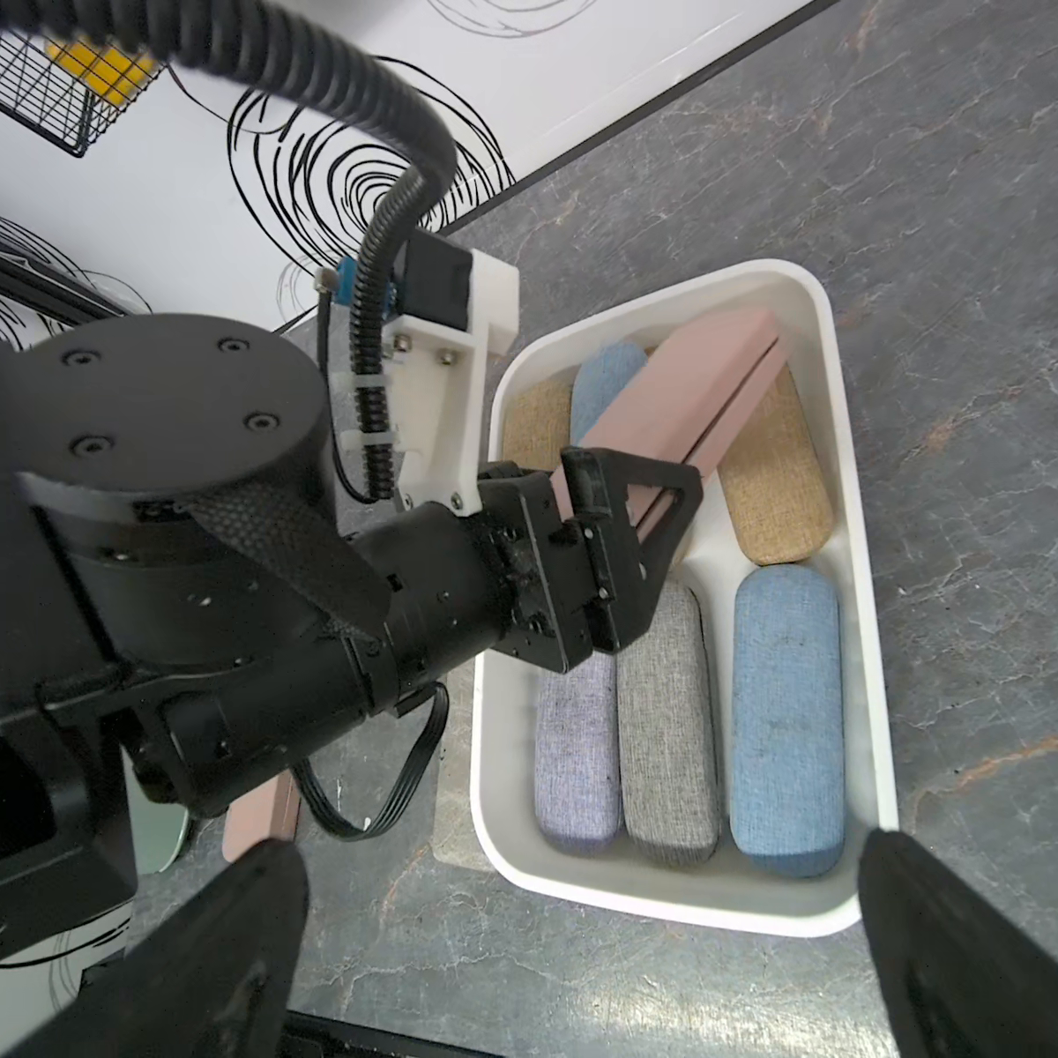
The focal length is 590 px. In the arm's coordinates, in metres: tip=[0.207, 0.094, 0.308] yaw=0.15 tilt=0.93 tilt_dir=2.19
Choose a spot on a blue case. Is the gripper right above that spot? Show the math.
Blue case: pixel (789, 699)
Spot straight below the gripper: (851, 784)
Gap right in the picture: about -0.023 m
Gap up in the picture: about 0.042 m
Picture right, in the arm's axes = (cos(yaw), sin(yaw)) = (cos(0.15), sin(0.15)) = (0.989, 0.149)
Picture up, in the arm's axes = (-sin(yaw), cos(yaw)) = (-0.149, 0.989)
Move = gap right * picture right + gap up * picture up = -0.023 * (0.989, 0.149) + 0.042 * (-0.149, 0.989) = (-0.029, 0.038) m
New position = tip + move = (0.207, 0.094) + (-0.029, 0.038) = (0.178, 0.132) m
Distance to move = sqrt((-0.029)^2 + 0.038^2) = 0.048 m
Lined up (within 0.02 m)? 0.048 >= 0.02, so no
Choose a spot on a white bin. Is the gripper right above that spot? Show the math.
White bin: pixel (731, 894)
Spot straight below the gripper: (851, 784)
Gap right in the picture: about -0.060 m
Gap up in the picture: about -0.051 m
Picture right, in the arm's axes = (cos(yaw), sin(yaw)) = (cos(0.15), sin(0.15)) = (0.989, 0.149)
Picture up, in the arm's axes = (-sin(yaw), cos(yaw)) = (-0.149, 0.989)
Move = gap right * picture right + gap up * picture up = -0.060 * (0.989, 0.149) + (-0.051) * (-0.149, 0.989) = (-0.052, -0.059) m
New position = tip + move = (0.207, 0.094) + (-0.052, -0.059) = (0.155, 0.035) m
Distance to move = sqrt((-0.052)^2 + (-0.059)^2) = 0.079 m
Lined up (within 0.02 m)? 0.079 >= 0.02, so no
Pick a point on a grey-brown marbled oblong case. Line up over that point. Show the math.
Grey-brown marbled oblong case: pixel (672, 799)
Spot straight below the gripper: (851, 784)
Gap right in the picture: about -0.096 m
Gap up in the picture: about -0.010 m
Picture right, in the arm's axes = (cos(yaw), sin(yaw)) = (cos(0.15), sin(0.15)) = (0.989, 0.149)
Picture up, in the arm's axes = (-sin(yaw), cos(yaw)) = (-0.149, 0.989)
Move = gap right * picture right + gap up * picture up = -0.096 * (0.989, 0.149) + (-0.010) * (-0.149, 0.989) = (-0.093, -0.024) m
New position = tip + move = (0.207, 0.094) + (-0.093, -0.024) = (0.114, 0.070) m
Distance to move = sqrt((-0.093)^2 + (-0.024)^2) = 0.096 m
Lined up before moving (within 0.02 m)? 0.096 >= 0.02, so no
